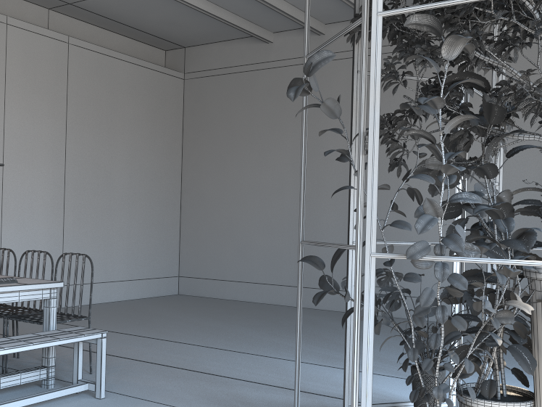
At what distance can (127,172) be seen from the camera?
10182 millimetres

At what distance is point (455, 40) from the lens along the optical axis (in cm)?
262

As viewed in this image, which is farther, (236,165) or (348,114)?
(236,165)

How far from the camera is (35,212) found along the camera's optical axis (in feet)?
28.7

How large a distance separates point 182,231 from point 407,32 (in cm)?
791

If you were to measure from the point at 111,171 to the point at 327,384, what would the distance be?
5.96m

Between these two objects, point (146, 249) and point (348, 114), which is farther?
point (146, 249)

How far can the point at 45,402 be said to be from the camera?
4.37m

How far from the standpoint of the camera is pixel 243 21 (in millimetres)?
9659

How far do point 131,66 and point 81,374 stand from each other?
21.8ft

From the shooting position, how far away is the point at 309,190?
32.5ft

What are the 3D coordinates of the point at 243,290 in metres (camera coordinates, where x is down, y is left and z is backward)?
(1.42, 0.44, -10.46)

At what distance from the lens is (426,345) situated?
389 cm

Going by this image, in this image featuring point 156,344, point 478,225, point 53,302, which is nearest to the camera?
point 478,225

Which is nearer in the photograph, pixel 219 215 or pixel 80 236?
pixel 80 236

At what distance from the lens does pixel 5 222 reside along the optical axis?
835cm

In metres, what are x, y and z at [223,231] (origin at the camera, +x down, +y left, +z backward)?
(0.46, 0.79, -10.74)

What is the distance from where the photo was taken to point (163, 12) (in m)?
9.52

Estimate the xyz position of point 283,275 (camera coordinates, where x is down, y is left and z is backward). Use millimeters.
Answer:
(1128, -199, -10068)

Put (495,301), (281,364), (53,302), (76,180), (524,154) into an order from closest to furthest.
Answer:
(495,301) < (53,302) < (281,364) < (524,154) < (76,180)

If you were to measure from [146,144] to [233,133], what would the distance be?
1.44 meters

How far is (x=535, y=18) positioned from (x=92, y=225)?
7.58 meters

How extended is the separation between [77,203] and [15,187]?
106 centimetres
